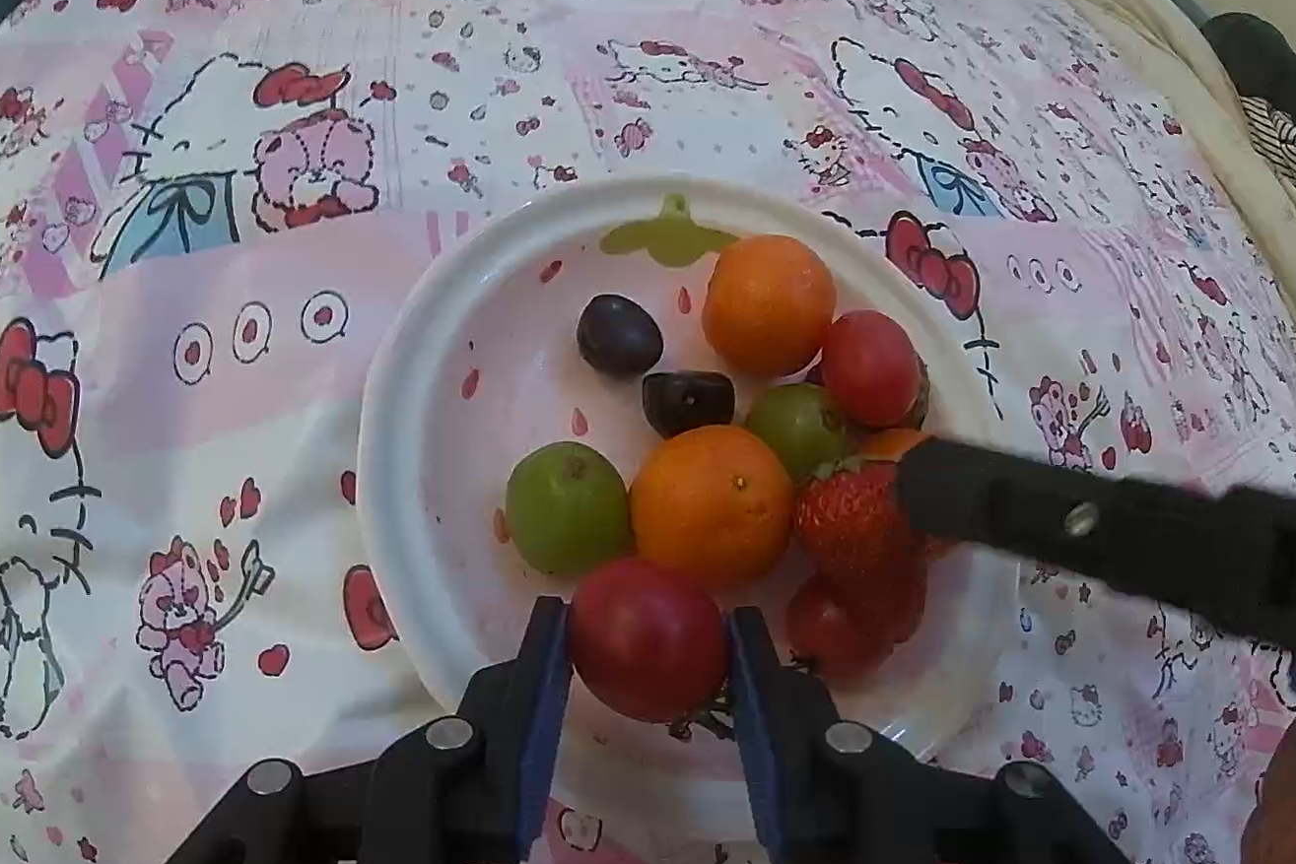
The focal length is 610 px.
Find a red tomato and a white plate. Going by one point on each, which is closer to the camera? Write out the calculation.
Red tomato: pixel (649, 638), depth ≈ 10.8 cm
White plate: pixel (405, 468), depth ≈ 13.9 cm
Comparison: 10.8 < 13.9
Closer: red tomato
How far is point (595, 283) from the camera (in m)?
0.187
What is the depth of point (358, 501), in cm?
12.7
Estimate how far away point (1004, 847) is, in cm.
5.4
